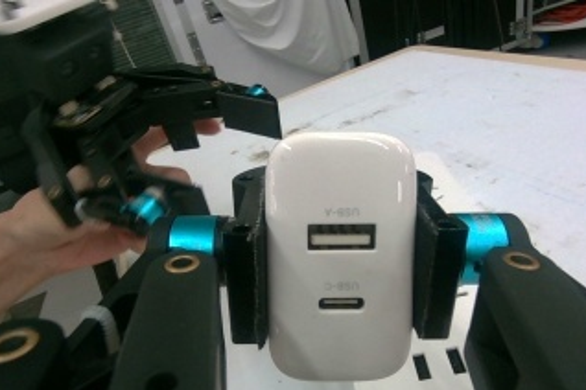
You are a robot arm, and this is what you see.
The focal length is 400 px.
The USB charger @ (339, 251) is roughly 3.3 cm across.
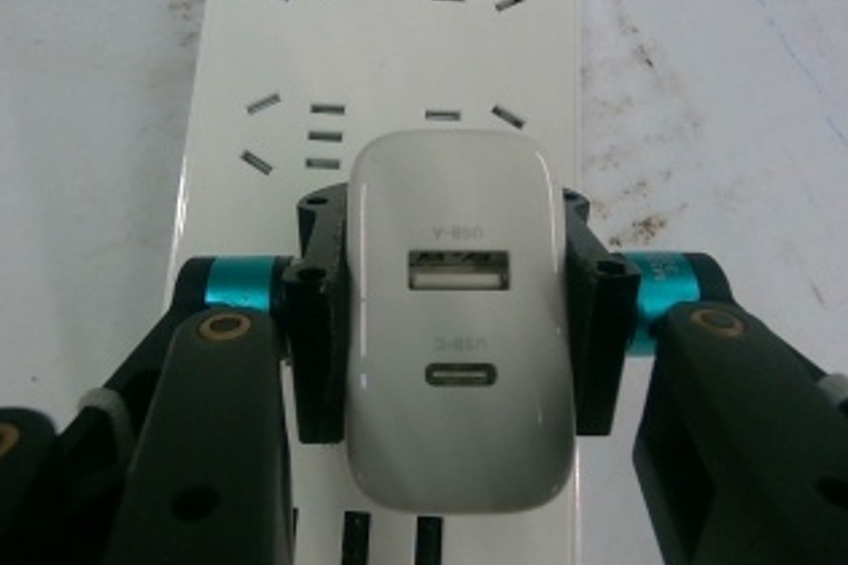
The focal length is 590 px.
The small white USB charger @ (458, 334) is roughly 3.3 cm across.
